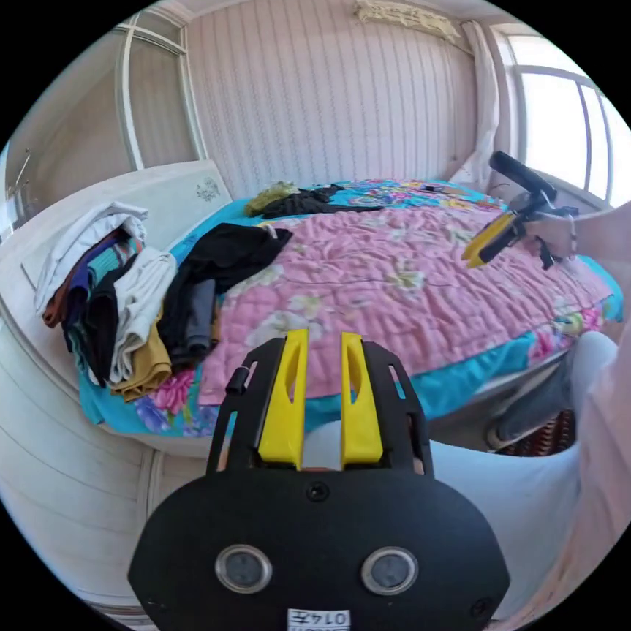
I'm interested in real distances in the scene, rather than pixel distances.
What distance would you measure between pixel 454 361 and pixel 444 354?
30mm

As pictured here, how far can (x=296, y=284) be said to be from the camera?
65.2 cm

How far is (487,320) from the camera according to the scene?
17.74 inches

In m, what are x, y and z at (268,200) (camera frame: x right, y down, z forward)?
(-0.432, -1.045, 1.700)

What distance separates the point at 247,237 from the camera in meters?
0.859

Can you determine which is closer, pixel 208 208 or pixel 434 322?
pixel 434 322

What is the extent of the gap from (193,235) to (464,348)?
6.386 feet

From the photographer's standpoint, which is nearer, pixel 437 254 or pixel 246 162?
pixel 437 254

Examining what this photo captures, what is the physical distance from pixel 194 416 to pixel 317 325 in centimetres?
39.1

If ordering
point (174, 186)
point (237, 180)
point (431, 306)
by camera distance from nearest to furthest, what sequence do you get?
point (431, 306) < point (174, 186) < point (237, 180)

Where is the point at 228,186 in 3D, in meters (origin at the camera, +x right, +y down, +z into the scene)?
(-1.204, -1.783, 2.396)

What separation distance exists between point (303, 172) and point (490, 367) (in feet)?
9.502

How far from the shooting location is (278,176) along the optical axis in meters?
2.390

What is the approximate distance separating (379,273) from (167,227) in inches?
68.30

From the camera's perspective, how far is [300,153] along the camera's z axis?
2213 millimetres

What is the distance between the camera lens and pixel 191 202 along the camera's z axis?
1.677 metres

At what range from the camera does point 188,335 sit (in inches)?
18.73

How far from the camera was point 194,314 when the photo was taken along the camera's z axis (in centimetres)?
52.9

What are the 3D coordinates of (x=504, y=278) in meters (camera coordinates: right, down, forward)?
(0.703, -0.152, 0.563)

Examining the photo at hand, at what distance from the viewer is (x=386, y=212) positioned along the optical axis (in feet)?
3.787

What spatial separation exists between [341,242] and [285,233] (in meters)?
0.260

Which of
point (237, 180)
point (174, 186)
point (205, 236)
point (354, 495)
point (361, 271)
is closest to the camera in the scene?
point (354, 495)

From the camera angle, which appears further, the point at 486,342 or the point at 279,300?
the point at 279,300
